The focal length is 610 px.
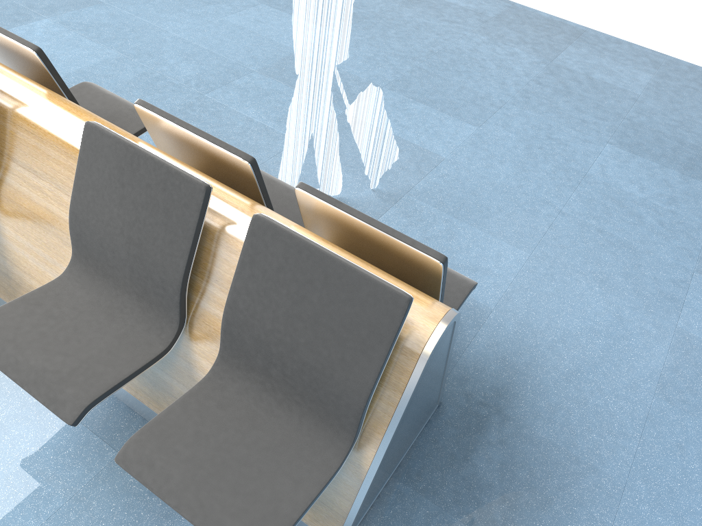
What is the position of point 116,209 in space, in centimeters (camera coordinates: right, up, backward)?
(-71, 16, -185)

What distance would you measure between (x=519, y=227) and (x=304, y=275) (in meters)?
1.96

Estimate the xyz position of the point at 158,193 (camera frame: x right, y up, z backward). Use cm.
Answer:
(-56, 20, -176)

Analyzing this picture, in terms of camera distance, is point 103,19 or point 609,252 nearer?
point 609,252

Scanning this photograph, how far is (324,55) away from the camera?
103 inches

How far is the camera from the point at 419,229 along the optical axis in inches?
123

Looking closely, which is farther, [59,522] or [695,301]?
[695,301]

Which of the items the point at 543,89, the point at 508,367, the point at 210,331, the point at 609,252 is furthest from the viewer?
the point at 543,89

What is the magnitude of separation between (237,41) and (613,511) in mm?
3819

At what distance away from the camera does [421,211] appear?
127 inches

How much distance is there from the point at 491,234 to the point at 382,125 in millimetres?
800

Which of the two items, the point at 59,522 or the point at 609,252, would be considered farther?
the point at 609,252

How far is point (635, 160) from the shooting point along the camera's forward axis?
3.95 m

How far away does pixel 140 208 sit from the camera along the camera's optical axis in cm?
180

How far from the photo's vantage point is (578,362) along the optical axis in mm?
2593

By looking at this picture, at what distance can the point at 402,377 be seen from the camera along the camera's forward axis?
1595 mm

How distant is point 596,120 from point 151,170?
3509 millimetres

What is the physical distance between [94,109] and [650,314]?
276cm

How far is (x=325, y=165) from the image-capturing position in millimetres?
3035

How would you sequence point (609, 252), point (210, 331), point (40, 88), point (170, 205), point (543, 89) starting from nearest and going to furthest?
point (170, 205) → point (210, 331) → point (40, 88) → point (609, 252) → point (543, 89)

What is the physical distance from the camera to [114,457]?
2.01 metres

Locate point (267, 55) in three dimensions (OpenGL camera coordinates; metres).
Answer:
(-0.59, 1.49, -4.34)

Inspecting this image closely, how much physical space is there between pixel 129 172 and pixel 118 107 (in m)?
1.19
